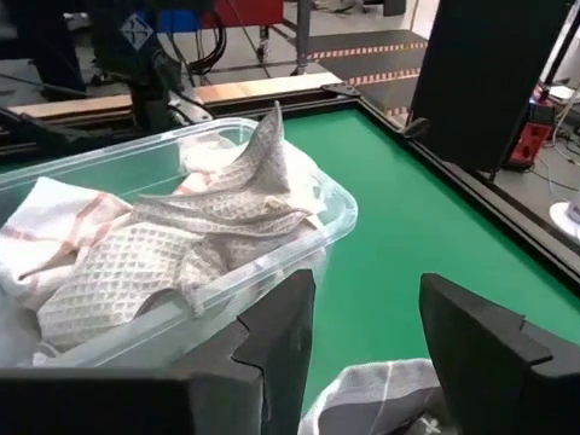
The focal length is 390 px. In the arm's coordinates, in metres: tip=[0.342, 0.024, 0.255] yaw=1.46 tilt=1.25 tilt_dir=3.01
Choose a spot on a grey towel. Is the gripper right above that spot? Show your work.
Grey towel: at (381, 387)
Where the gripper would land: below the image
Offset right in the image ≈ 0.021 m
Offset up in the image ≈ 0.021 m
Image right, in the arm's axes = (cos(yaw), sin(yaw)) = (cos(1.46), sin(1.46)) = (0.111, 0.994)
Image up, in the arm's axes = (-sin(yaw), cos(yaw)) = (-0.994, 0.111)
Move = offset right × image right + offset up × image up = 0.021 × (0.111, 0.994) + 0.021 × (-0.994, 0.111) = (-0.019, 0.023) m
New position = tip + move = (0.342, 0.024) + (-0.019, 0.023) = (0.323, 0.047) m
Distance to move = √((-0.019)² + 0.023²) = 0.030 m
Lined up (within 0.02 m)? 0.030 ≥ 0.02, so no
